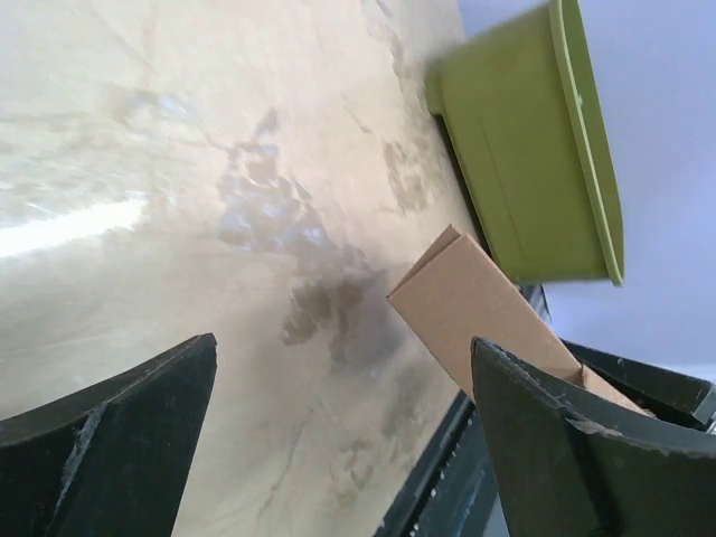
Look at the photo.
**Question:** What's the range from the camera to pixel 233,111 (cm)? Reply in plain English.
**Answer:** Pixel 233,111 sits 29 cm from the camera.

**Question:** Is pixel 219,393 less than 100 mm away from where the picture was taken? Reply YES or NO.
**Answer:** NO.

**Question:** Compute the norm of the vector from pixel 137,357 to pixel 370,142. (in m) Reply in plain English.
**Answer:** The 3D distance between pixel 137,357 and pixel 370,142 comes to 0.30 m.

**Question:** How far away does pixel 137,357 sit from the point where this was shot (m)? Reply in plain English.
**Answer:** From the lens, pixel 137,357 is about 0.22 m away.

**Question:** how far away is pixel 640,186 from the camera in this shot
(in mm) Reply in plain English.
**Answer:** In this image, the depth of pixel 640,186 is roughly 722 mm.

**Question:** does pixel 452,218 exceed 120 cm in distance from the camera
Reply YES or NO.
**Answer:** NO.

